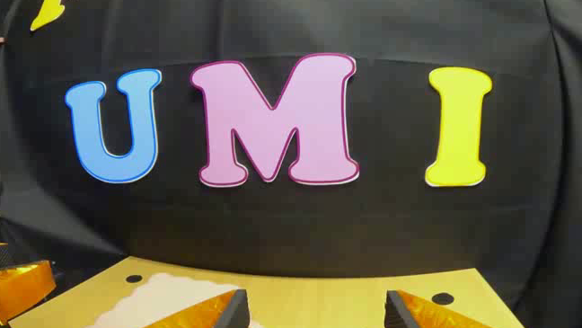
Who's closer to the camera, the suitcase located at (157, 299) or pixel (523, 173)? Answer in a sentence.
Between the suitcase located at (157, 299) and pixel (523, 173), the one that comes first in depth is the suitcase located at (157, 299).
I'm wondering how far the suitcase located at (157, 299) is from pixel (449, 251). In centimetres, please. Answer in a sentence.
Pixel (449, 251) and the suitcase located at (157, 299) sit about 69.4 centimeters from each other.
how far is pixel (523, 173) from pixel (218, 57) in real life
In centimetres, please. Answer in a sentence.
As the crow flies, pixel (218, 57) to pixel (523, 173) is 81.2 centimeters.
Find the depth of pixel (155, 196). In centimetres, please. Answer in a sentence.
Looking through the camera, pixel (155, 196) is about 66.7 centimeters away.
In three-dimensional space, how far apart are pixel (309, 61) and pixel (455, 128) (centimetres)? Answer in a sentence.
Measured in 3D, the distance from pixel (309, 61) to pixel (455, 128) is 36.6 centimeters.
Would pixel (150, 172) be more than 30 centimeters from the camera in this shot? Reply YES or NO.
YES
Estimate how far pixel (150, 172) lies from pixel (155, 196) in the physical scene. In centimetres, please. Answer in a sentence.
Measured point to point, pixel (155, 196) and pixel (150, 172) are 7.2 centimeters apart.
